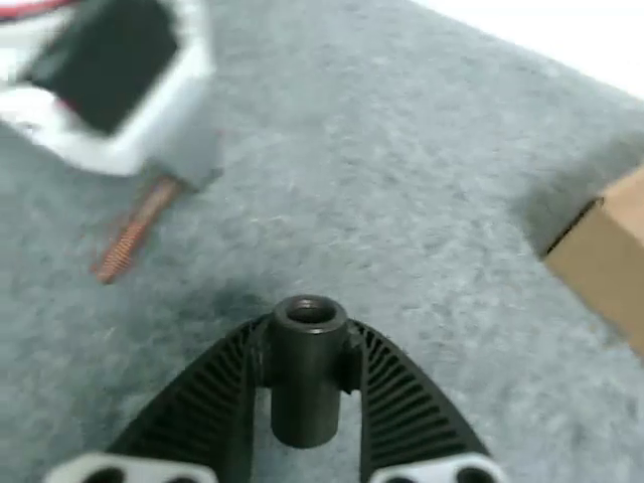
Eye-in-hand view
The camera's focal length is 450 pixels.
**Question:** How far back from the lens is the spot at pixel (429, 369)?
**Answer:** Around 19.8 cm

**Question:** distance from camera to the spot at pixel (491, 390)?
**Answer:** Around 19.7 cm

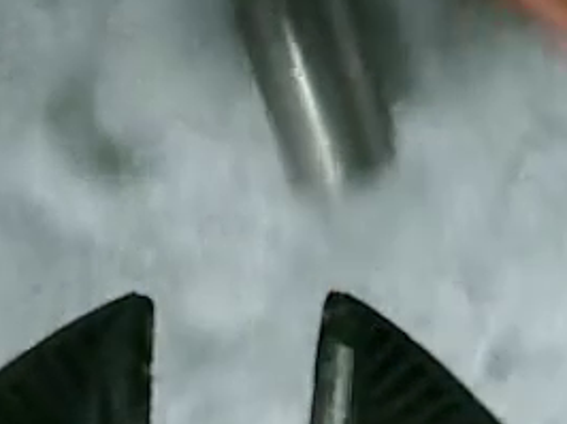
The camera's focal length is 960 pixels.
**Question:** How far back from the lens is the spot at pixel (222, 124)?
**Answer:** Around 15.5 cm

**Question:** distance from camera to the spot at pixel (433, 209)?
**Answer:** Around 16.9 cm

